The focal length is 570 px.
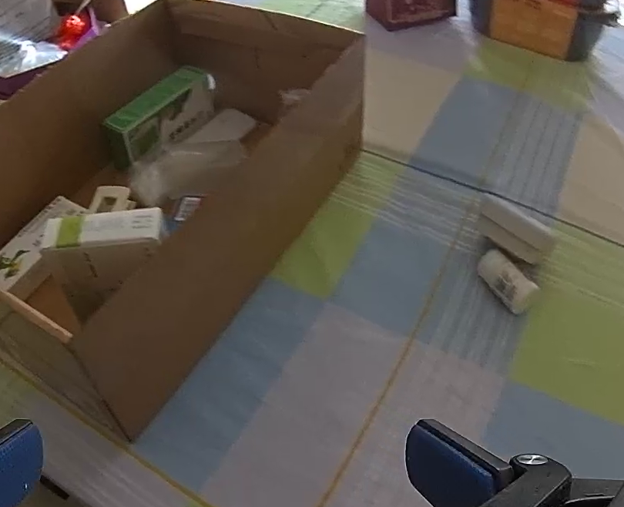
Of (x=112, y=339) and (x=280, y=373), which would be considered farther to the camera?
(x=280, y=373)

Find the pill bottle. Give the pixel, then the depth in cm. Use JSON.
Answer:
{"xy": [507, 280], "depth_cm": 41.8}

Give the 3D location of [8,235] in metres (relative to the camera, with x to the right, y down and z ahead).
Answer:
(-0.260, -0.018, 0.449)

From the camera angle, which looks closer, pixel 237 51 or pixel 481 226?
pixel 481 226

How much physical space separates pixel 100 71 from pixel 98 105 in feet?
0.107

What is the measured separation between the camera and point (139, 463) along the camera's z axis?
1.138ft

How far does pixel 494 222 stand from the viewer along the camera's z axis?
42.8 centimetres

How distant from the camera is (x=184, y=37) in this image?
1.768ft

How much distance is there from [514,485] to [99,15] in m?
1.466

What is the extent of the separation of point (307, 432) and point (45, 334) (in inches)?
7.17

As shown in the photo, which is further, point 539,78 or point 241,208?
point 539,78

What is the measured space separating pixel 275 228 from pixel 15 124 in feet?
0.744

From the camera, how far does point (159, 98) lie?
0.513 meters

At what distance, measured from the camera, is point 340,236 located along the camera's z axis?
1.563 feet

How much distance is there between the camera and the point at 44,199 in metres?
0.474

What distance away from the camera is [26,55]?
1090 mm

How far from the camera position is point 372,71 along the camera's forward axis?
0.629 meters

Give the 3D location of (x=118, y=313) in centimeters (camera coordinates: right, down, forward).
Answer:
(-9.9, 3.1, 28.4)

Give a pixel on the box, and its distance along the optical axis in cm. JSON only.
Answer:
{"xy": [220, 230], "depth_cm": 34.7}
